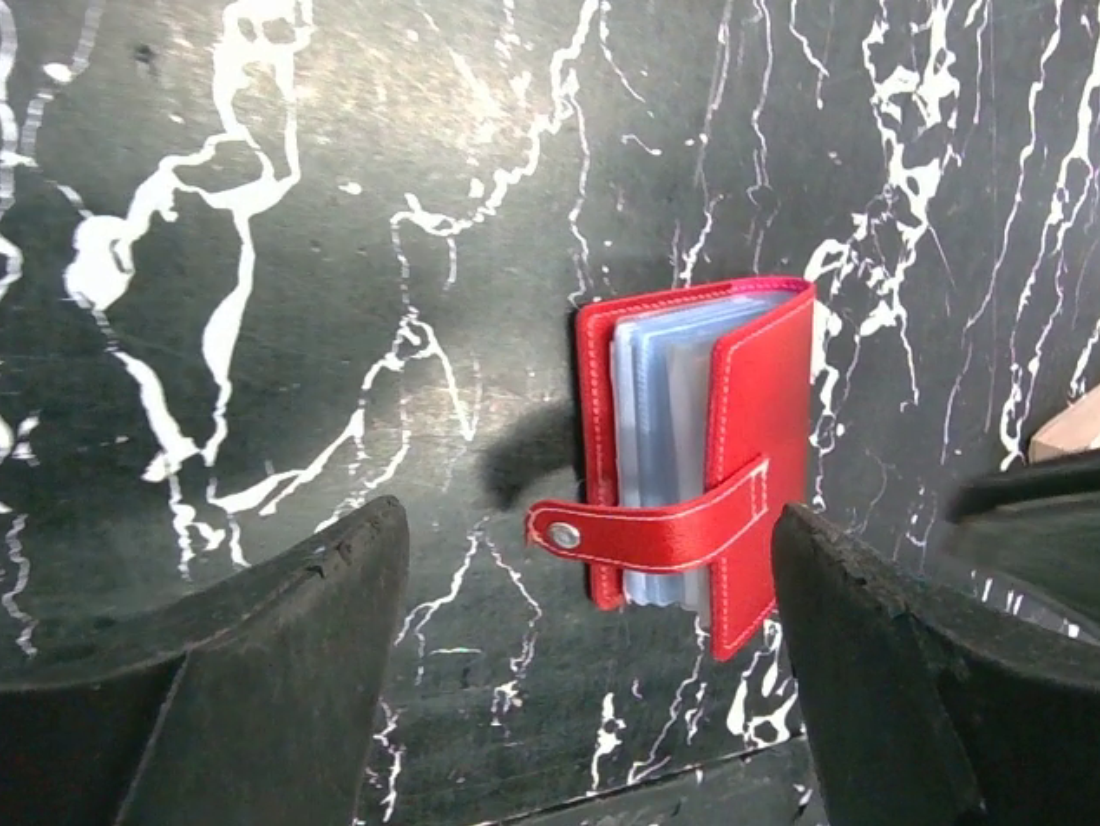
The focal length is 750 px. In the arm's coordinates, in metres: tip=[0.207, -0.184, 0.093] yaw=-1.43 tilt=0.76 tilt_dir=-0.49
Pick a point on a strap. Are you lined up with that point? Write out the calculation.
Strap: pixel (667, 526)
Going straight down, the gripper lands at: (454, 417)
Offset right in the image ≈ 0.039 m
Offset up in the image ≈ -0.023 m
Image right, in the arm's axes = (cos(yaw), sin(yaw)) = (cos(-1.43), sin(-1.43)) = (0.140, -0.990)
Image up, in the arm's axes = (-sin(yaw), cos(yaw)) = (0.990, 0.140)
Move = offset right * image right + offset up * image up = 0.039 * (0.140, -0.990) + (-0.023) * (0.990, 0.140) = (-0.017, -0.042) m
New position = tip + move = (0.207, -0.184) + (-0.017, -0.042) = (0.190, -0.226) m
Length of the move = sqrt((-0.017)^2 + (-0.042)^2) = 0.045 m
Lined up (within 0.02 m)? 0.045 >= 0.02, so no
